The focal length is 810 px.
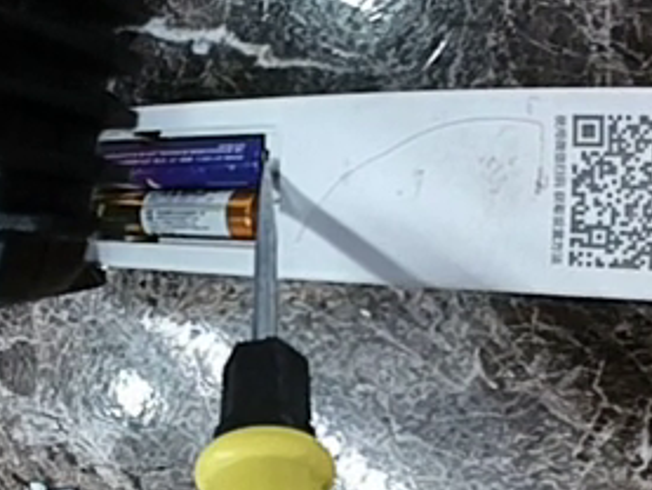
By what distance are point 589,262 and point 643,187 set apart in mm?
16

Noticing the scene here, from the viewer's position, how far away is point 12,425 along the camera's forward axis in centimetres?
21.1

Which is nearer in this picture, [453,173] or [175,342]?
[453,173]

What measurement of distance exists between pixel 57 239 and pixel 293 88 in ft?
0.38

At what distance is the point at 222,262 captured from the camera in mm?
161

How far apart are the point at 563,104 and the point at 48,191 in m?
0.10

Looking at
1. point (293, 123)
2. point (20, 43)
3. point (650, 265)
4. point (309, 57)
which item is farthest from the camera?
point (309, 57)

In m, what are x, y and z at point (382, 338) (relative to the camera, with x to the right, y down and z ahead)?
(0.012, 0.019, 0.169)

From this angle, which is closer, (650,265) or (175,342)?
(650,265)

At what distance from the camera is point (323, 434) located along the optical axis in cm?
17.4

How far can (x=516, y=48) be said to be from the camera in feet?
0.51

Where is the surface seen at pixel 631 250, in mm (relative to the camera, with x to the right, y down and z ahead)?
(51, 1, 128)

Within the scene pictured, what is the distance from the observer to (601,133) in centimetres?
13.0

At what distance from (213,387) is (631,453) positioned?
9.5cm

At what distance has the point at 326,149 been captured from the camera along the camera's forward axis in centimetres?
15.0

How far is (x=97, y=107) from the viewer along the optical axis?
0.217 ft

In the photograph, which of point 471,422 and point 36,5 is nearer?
point 36,5

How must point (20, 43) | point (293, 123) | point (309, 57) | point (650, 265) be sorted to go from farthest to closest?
point (309, 57) > point (293, 123) > point (650, 265) > point (20, 43)

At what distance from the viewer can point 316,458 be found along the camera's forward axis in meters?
0.10

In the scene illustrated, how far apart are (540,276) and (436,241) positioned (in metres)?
0.02

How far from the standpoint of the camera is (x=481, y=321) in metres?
0.16

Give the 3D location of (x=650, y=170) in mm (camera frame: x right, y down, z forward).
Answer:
(54, -12, 126)

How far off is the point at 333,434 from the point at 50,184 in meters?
0.12
